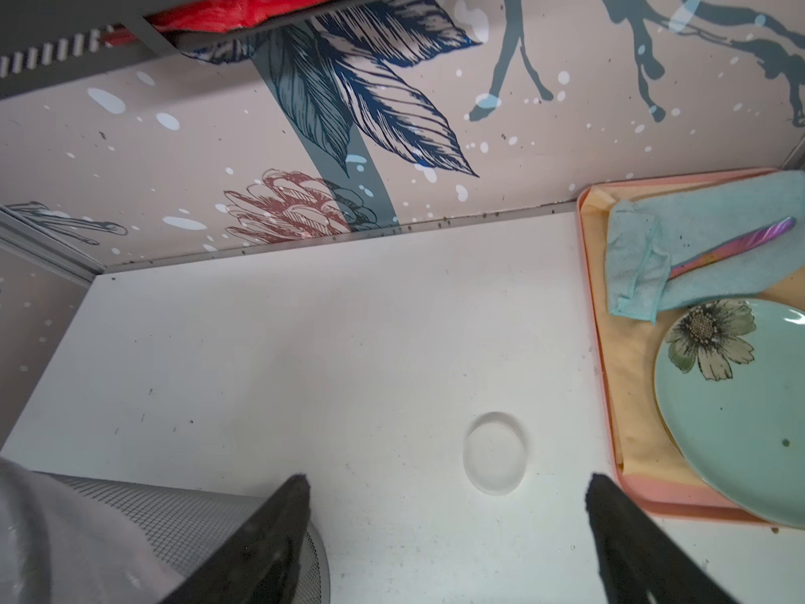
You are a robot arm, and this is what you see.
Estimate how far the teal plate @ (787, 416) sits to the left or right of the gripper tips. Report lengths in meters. Right 0.321 m
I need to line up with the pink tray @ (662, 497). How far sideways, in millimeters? Right 203 mm
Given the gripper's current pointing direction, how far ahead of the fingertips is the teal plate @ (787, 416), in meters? Roughly 0.179 m
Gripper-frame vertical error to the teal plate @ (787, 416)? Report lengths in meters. Down 0.148 m
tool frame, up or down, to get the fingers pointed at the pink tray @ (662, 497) Down
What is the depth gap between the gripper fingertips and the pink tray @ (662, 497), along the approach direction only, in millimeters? Roughly 146 mm
